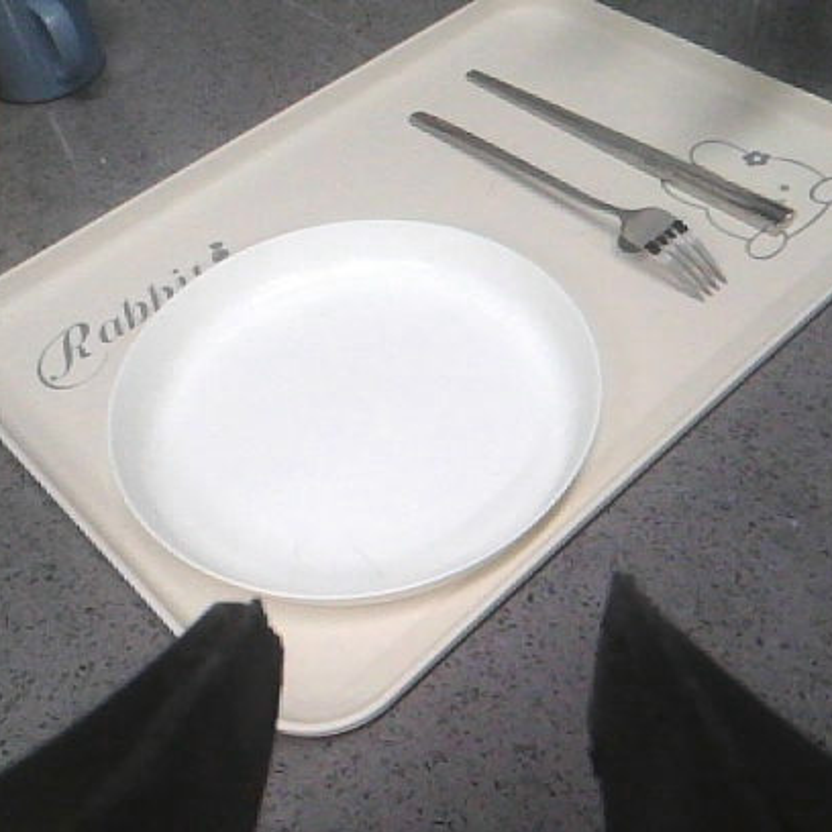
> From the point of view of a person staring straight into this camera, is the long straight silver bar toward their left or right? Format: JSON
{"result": "left"}
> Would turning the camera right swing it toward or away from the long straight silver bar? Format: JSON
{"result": "toward"}
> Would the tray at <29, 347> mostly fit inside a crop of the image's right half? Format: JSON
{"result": "no"}
